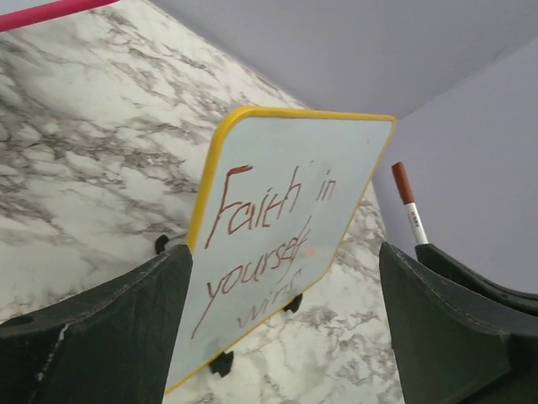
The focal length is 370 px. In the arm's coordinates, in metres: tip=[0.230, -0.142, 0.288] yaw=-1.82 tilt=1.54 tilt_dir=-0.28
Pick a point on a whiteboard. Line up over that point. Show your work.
Whiteboard: at (294, 157)
Going straight down, the gripper lands at: (47, 371)
Offset right in the picture ≈ 0.070 m
Offset up in the picture ≈ 0.149 m
Picture right, in the arm's axes = (cos(yaw), sin(yaw)) = (cos(-1.82), sin(-1.82)) = (-0.247, -0.969)
Picture up, in the arm's axes = (-sin(yaw), cos(yaw)) = (0.969, -0.247)
Move = offset right * picture right + offset up * picture up = 0.070 * (-0.247, -0.969) + 0.149 * (0.969, -0.247) = (0.127, -0.105) m
Target = tip + move = (0.230, -0.142) + (0.127, -0.105) = (0.357, -0.247) m
Length of the move = sqrt(0.127^2 + (-0.105)^2) = 0.165 m
Lined up to begin with (within 0.02 m)? 0.165 >= 0.02, so no
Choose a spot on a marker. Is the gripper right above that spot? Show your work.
Marker: at (415, 231)
Going straight down, the gripper lands at: (47, 371)
Offset right in the picture ≈ 0.197 m
Offset up in the picture ≈ 0.117 m
Picture right, in the arm's axes = (cos(yaw), sin(yaw)) = (cos(-1.82), sin(-1.82)) = (-0.247, -0.969)
Picture up, in the arm's axes = (-sin(yaw), cos(yaw)) = (0.969, -0.247)
Move = offset right * picture right + offset up * picture up = 0.197 * (-0.247, -0.969) + 0.117 * (0.969, -0.247) = (0.065, -0.220) m
Target = tip + move = (0.230, -0.142) + (0.065, -0.220) = (0.295, -0.362) m
Length of the move = sqrt(0.065^2 + (-0.220)^2) = 0.229 m
Lined up (within 0.02 m)? 0.229 >= 0.02, so no
